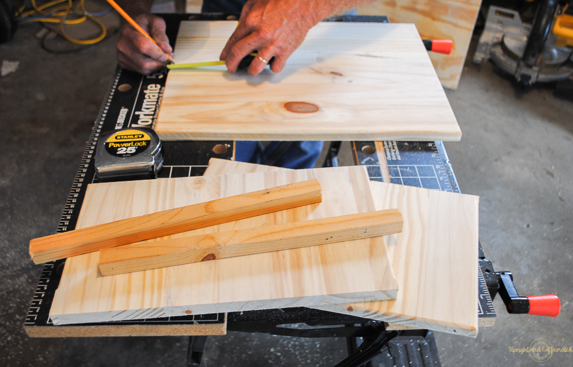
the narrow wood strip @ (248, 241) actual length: 0.31 meters.
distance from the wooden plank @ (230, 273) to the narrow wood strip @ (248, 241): 0.04 meters.
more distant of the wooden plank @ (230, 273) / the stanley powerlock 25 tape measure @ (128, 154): The stanley powerlock 25 tape measure.
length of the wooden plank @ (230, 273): 0.33 meters.
